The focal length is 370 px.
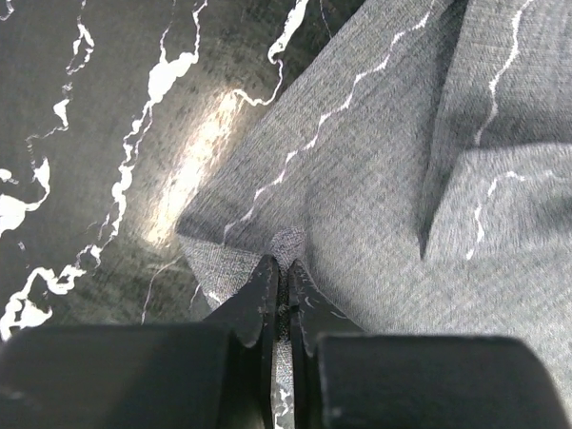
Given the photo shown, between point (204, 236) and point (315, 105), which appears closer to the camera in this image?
point (315, 105)

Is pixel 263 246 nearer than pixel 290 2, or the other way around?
pixel 290 2

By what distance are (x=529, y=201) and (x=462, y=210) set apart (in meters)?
0.035

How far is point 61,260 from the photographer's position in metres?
0.197

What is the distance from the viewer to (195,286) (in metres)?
0.199

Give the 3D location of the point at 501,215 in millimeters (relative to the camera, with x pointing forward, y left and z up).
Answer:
(161, -95, 0)

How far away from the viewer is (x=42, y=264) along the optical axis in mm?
199

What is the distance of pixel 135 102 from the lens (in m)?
0.170

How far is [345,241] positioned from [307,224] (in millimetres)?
21

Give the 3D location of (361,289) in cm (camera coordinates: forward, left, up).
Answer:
(19.3, -3.9, -3.9)

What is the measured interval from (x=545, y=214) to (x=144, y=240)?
0.195 m

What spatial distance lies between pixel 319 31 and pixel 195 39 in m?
0.053

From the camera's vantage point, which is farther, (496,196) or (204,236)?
(204,236)

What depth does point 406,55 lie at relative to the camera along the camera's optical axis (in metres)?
0.156

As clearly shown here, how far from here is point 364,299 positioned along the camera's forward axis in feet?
0.638

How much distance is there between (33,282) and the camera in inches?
7.98

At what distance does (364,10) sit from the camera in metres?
0.149

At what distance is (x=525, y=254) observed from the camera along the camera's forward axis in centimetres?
18.3

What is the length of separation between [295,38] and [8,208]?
0.543 feet

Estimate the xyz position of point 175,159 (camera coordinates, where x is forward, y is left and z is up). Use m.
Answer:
(0.177, 0.053, 0.026)

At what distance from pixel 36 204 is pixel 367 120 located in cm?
16.8
